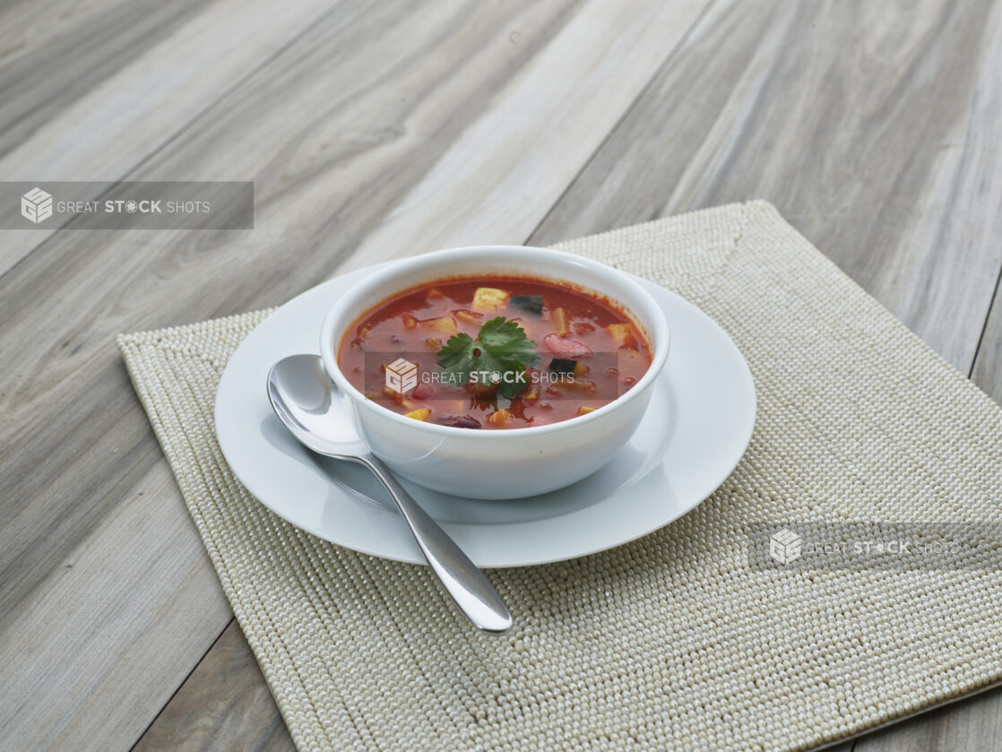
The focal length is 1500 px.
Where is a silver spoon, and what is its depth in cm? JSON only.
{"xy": [348, 444], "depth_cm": 70.9}
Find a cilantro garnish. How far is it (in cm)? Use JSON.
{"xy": [491, 356], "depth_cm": 70.1}
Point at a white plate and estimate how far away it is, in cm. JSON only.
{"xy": [492, 527], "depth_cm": 67.1}
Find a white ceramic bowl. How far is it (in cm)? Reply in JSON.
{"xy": [497, 447], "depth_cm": 65.2}
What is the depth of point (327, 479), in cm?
69.5
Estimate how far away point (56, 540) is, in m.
0.711
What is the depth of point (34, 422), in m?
0.784
